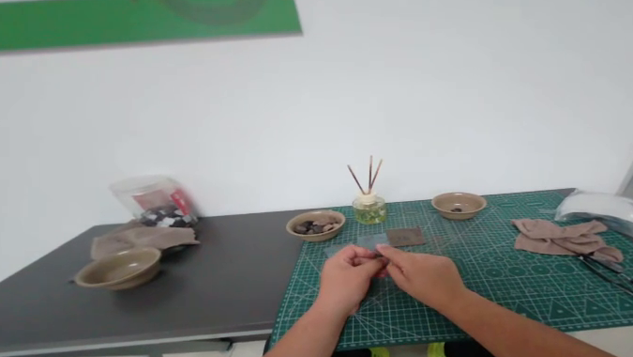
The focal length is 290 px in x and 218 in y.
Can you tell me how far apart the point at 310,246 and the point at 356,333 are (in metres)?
0.250

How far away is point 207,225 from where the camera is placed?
0.780 meters

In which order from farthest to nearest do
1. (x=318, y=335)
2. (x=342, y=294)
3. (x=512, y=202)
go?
(x=512, y=202)
(x=342, y=294)
(x=318, y=335)

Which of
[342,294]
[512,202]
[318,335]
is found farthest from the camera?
[512,202]

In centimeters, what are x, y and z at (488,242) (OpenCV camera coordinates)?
(30.5, 14.5, 45.7)

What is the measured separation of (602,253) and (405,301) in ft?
1.099

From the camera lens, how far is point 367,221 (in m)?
0.604

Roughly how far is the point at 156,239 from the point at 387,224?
45.0 cm

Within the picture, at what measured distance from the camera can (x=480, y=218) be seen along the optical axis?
0.545 metres

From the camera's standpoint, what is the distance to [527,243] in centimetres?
41.8

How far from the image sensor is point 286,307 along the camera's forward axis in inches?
16.13

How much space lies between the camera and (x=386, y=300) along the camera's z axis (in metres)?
0.374

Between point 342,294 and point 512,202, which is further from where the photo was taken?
point 512,202

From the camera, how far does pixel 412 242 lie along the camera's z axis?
508 millimetres

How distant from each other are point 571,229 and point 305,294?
47.7 centimetres

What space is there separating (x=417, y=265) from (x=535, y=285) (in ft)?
0.639

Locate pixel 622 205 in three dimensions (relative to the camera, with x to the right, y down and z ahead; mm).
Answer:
(569, 53, 428)

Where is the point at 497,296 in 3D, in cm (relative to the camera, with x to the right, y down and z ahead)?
(24.6, 21.4, 33.0)

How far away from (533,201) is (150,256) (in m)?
0.781

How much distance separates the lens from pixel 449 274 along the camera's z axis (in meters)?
0.321

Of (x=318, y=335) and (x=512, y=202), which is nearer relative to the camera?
(x=318, y=335)

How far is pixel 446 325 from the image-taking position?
0.307 metres
